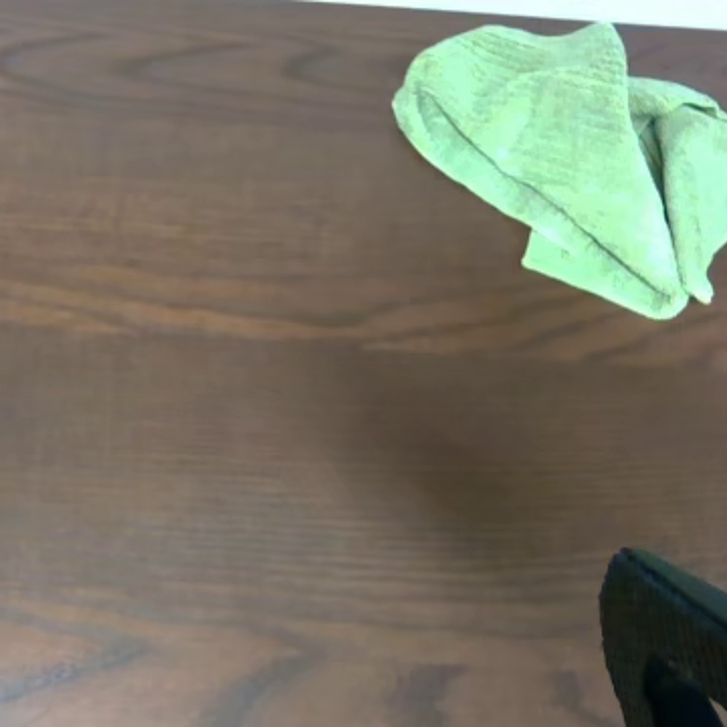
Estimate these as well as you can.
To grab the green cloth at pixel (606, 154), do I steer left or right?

Right for the green cloth at pixel (606, 154).

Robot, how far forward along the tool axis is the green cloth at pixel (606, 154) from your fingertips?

About 37.2cm along the axis.

